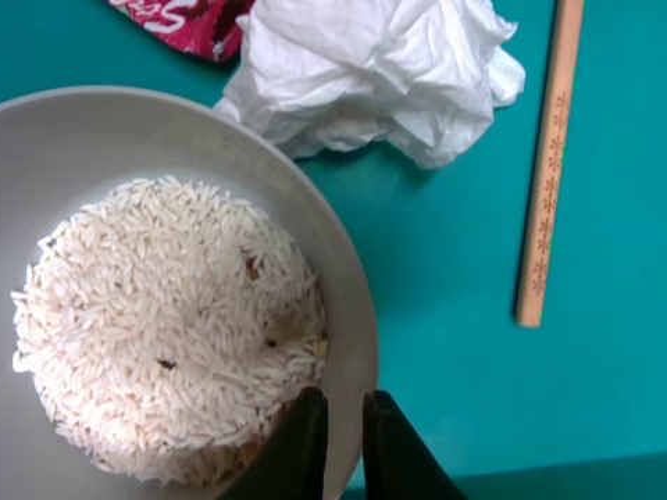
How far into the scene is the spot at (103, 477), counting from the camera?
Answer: 133 millimetres
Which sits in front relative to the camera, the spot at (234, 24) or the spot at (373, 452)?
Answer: the spot at (373, 452)
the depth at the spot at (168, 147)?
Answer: 119 millimetres
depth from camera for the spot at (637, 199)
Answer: 144 millimetres
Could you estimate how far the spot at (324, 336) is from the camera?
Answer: 135 millimetres
